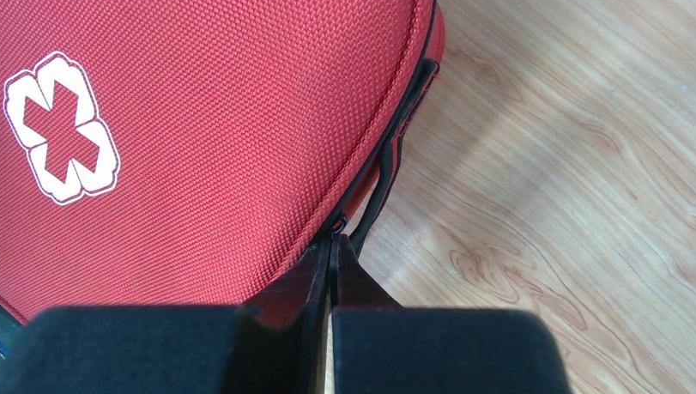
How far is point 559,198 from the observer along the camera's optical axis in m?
0.187

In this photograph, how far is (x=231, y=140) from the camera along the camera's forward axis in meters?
0.131

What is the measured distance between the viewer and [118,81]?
0.456ft

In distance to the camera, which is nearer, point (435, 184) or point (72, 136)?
point (72, 136)

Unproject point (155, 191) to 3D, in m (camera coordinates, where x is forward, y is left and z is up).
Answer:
(0.149, 0.078, 0.002)

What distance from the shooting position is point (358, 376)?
3.0cm

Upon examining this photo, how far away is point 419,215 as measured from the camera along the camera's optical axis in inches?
8.35

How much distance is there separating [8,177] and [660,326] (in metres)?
0.330

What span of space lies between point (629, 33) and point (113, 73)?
0.215 meters

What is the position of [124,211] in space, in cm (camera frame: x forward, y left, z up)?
(15.7, 9.6, -0.6)

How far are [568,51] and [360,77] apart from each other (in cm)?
11.9

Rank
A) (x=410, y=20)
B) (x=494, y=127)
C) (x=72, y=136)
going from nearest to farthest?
(x=410, y=20)
(x=72, y=136)
(x=494, y=127)

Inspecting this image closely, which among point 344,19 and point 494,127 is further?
point 494,127

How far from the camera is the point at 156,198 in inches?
5.90

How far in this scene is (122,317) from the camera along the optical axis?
3.3 centimetres

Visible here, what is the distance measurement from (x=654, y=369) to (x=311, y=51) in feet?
0.778

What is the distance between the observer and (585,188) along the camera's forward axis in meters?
0.182
